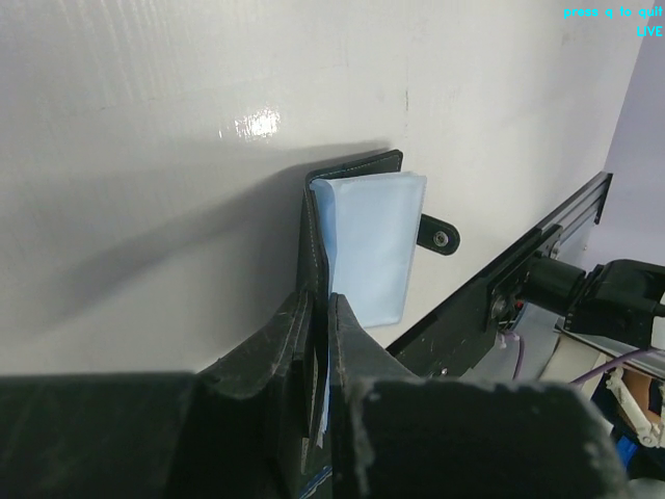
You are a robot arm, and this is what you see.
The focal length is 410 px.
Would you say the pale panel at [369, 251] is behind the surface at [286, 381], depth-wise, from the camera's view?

yes

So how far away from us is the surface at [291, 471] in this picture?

roughly 7.1 cm

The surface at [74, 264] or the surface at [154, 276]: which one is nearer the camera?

the surface at [74, 264]

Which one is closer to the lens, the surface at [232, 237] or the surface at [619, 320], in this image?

the surface at [232, 237]

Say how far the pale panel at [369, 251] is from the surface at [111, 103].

roughly 13.3 cm

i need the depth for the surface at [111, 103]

roughly 13.5 cm

